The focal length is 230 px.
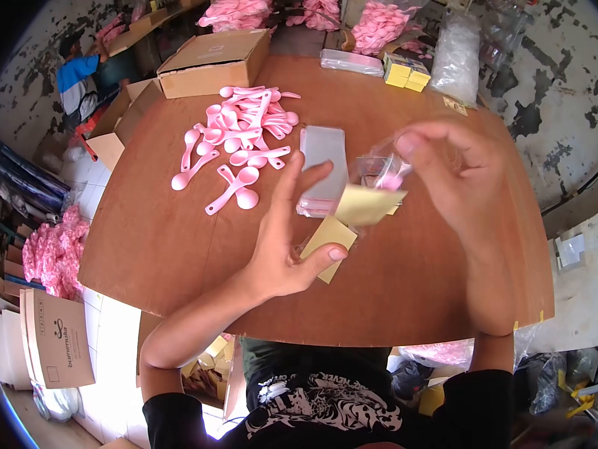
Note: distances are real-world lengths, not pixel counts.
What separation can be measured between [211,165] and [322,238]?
0.839 ft

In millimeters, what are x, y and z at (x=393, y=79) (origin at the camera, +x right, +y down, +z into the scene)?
(273, -443, 561)

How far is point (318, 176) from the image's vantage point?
225mm

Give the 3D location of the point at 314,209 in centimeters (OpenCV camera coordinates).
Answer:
(2.4, -2.4, 36.2)

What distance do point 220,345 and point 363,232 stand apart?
0.779 metres

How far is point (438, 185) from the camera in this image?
0.446ft

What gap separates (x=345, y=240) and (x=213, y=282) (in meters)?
0.215

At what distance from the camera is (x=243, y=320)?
0.314 m

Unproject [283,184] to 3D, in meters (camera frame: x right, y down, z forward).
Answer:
(-0.013, -0.033, 0.192)

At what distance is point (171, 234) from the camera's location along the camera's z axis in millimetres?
362

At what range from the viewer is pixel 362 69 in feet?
1.868

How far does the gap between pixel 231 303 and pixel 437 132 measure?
25.1cm

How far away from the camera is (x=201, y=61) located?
432mm

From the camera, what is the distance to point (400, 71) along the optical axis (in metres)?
0.526

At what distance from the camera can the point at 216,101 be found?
1.655ft

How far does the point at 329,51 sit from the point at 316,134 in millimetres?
440

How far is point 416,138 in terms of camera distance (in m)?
0.135

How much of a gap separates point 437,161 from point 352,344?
0.916ft
